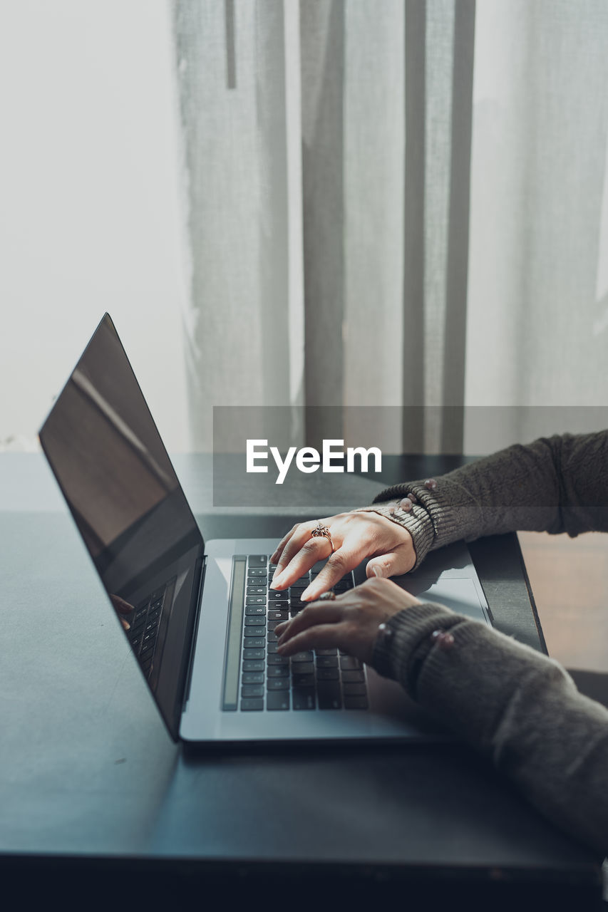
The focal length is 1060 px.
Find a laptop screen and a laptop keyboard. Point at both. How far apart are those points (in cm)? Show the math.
Laptop screen: pixel (130, 511), depth ≈ 81.0 cm
Laptop keyboard: pixel (299, 667), depth ≈ 78.3 cm
Gap in the image plane ≈ 17.3 cm
Depth gap = 81.0 − 78.3 = 2.7 cm
Distance = √(gap in the image plane² + depth gap²) = √(17.3² + 2.7²) = 17.5 cm
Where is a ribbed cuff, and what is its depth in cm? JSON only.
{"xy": [410, 641], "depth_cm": 73.6}
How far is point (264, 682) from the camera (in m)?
0.769
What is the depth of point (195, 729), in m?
0.722
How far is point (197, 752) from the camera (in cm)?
71.6
